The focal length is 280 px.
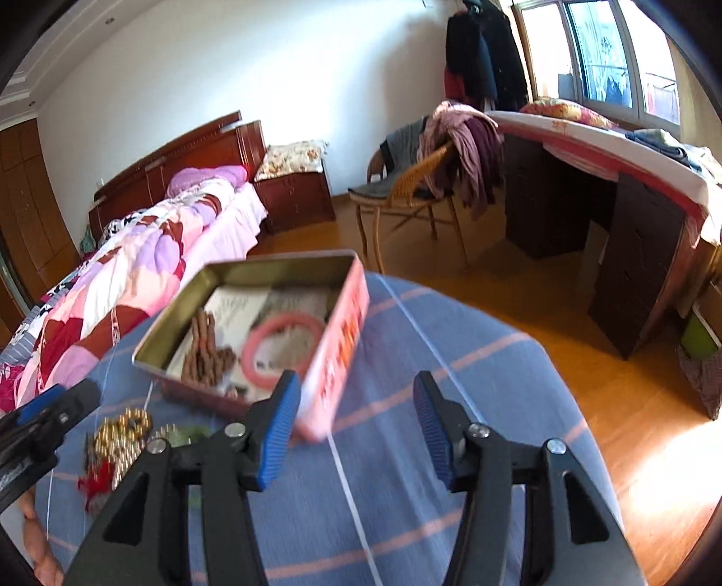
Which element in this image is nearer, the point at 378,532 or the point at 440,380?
the point at 378,532

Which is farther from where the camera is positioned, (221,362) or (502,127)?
(502,127)

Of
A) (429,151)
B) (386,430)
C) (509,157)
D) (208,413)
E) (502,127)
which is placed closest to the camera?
(386,430)

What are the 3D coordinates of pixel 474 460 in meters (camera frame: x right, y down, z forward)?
(0.035, 0.044, 0.065)

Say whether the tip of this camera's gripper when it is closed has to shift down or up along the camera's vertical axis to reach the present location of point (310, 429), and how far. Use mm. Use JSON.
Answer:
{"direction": "down", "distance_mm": 39}

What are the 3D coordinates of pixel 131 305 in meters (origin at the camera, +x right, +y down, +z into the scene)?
(-0.575, -0.007, 0.550)

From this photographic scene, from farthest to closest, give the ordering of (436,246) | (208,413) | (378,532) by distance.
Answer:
(436,246)
(208,413)
(378,532)

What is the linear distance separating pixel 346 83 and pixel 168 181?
1.684 meters

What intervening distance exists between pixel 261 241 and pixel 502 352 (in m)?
2.088

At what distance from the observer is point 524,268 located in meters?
1.193

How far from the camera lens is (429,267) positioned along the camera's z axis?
4.438ft

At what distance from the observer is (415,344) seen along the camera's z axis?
8.17 inches

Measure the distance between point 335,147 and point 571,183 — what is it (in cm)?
180.3

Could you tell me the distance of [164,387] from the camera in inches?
7.83

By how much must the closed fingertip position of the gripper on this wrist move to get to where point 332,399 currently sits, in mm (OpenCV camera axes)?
(-15, 25, 51)

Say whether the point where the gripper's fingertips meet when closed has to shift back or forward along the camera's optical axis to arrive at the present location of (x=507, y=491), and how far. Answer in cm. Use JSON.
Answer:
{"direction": "back", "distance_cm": 8.1}

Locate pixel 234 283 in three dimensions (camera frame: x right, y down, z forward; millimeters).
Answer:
(-141, -30, 311)

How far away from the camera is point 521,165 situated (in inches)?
40.70

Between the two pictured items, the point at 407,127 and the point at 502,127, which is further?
the point at 407,127

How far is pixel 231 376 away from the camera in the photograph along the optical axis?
0.727 ft

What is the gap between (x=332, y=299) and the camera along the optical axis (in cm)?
26.4

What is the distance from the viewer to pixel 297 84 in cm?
165.5

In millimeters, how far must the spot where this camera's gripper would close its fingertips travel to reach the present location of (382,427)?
58

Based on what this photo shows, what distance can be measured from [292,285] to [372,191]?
3.309ft

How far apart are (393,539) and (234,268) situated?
0.957 feet

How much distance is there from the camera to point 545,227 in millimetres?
1100

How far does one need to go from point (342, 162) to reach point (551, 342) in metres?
2.060
